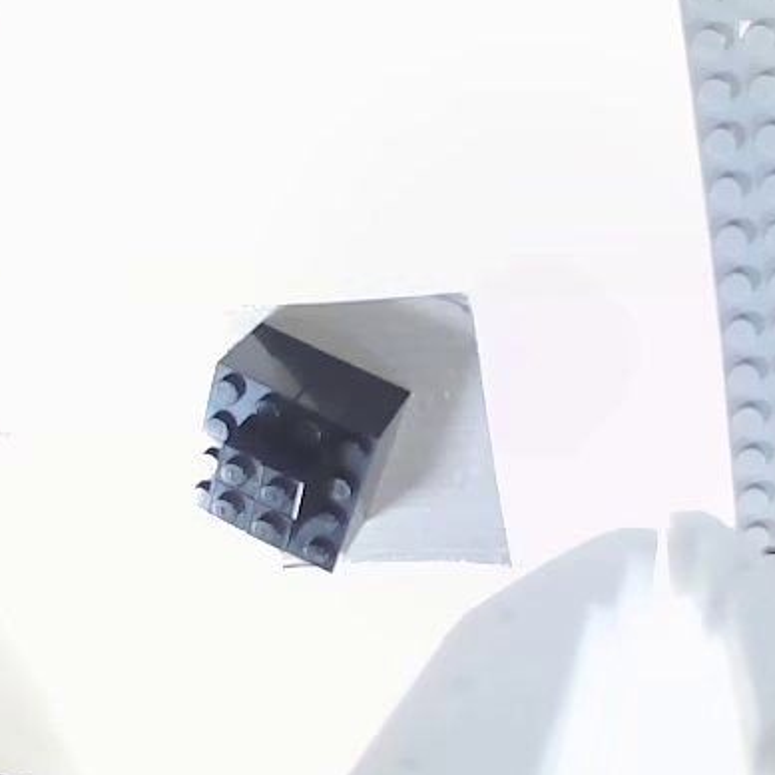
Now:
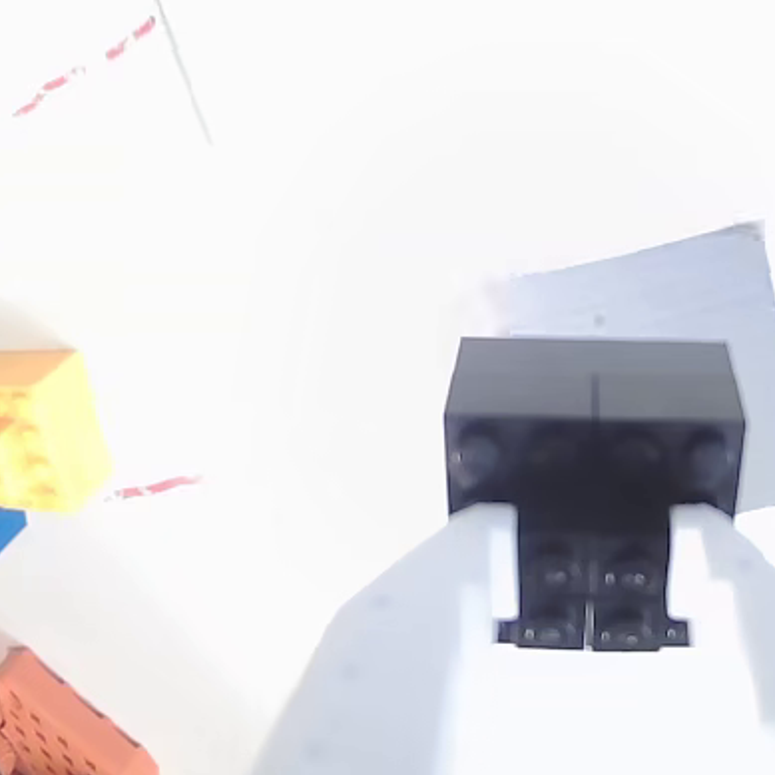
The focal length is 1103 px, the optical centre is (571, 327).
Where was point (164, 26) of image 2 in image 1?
[2, 23]
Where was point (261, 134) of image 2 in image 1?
[63, 137]
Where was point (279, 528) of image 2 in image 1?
[41, 493]
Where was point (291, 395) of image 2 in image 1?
[60, 376]
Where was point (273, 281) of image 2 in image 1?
[57, 271]
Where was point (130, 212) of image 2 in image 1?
out of view
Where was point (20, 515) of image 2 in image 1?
out of view
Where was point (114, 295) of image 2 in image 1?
out of view
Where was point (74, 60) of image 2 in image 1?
out of view
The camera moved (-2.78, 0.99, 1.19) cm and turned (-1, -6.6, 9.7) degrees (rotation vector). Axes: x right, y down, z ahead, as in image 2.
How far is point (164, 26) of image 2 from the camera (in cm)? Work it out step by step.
Same point in image 1: (2, 23)
Lens distortion: too large to triangulate
Depth ≈ 18.9 cm
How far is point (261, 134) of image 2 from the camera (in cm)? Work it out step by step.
Same point in image 1: (63, 137)
Lens distortion: too large to triangulate
Depth ≈ 19.5 cm
